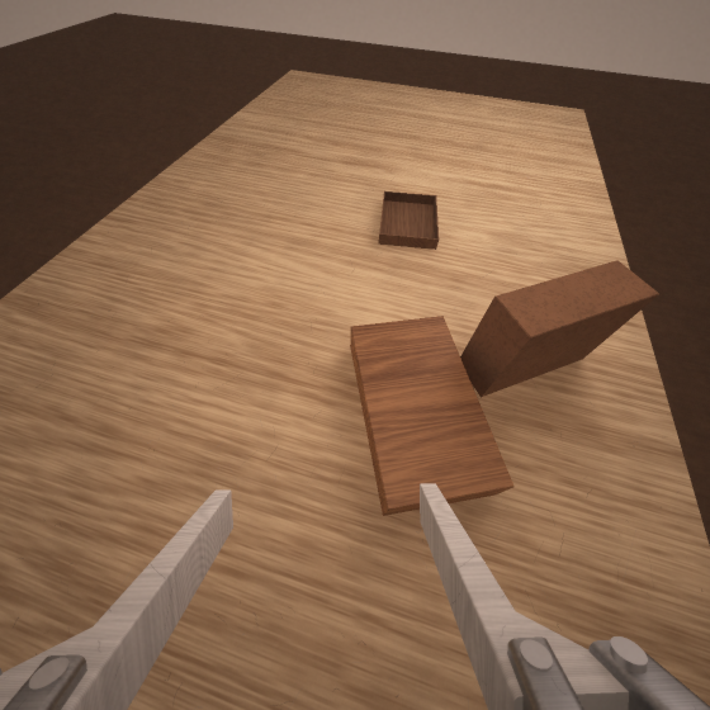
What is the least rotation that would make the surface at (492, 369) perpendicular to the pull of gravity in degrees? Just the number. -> 90
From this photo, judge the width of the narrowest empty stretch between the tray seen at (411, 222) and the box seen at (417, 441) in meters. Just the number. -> 0.156
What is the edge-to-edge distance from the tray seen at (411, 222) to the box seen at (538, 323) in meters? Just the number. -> 0.175
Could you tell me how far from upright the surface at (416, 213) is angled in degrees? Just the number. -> 90
